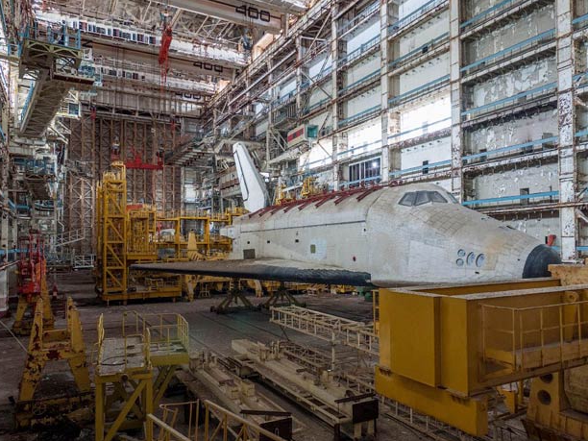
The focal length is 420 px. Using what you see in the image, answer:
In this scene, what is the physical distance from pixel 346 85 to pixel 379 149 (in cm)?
572

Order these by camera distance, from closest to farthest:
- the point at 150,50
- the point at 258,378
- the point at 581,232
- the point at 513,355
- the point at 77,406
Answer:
the point at 513,355
the point at 77,406
the point at 258,378
the point at 581,232
the point at 150,50

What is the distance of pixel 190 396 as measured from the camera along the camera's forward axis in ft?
25.7

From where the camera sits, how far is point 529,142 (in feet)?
48.6

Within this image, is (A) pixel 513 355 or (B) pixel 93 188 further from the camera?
(B) pixel 93 188

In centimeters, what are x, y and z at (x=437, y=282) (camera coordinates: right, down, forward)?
(280, 121, 807)

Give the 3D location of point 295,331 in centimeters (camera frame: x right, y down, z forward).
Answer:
(5, 357, 1343)

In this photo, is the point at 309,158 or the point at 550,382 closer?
the point at 550,382

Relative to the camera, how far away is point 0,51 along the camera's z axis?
16.4 metres

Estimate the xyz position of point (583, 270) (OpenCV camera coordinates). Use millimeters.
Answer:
(3767, 650, 5337)

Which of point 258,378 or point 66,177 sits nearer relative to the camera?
point 258,378

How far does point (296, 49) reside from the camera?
30356mm

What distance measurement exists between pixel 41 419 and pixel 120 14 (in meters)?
40.8

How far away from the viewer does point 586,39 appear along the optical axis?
1341 centimetres

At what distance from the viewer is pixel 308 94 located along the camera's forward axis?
29298mm

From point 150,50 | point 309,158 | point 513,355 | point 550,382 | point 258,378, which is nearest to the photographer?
point 513,355

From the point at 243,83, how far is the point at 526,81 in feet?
91.6

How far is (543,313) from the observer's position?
13.7 feet

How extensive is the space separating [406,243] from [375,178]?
14348 millimetres

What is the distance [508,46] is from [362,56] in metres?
9.06

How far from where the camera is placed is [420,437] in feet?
19.8

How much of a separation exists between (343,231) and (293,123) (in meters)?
21.3

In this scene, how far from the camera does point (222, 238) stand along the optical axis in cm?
2555
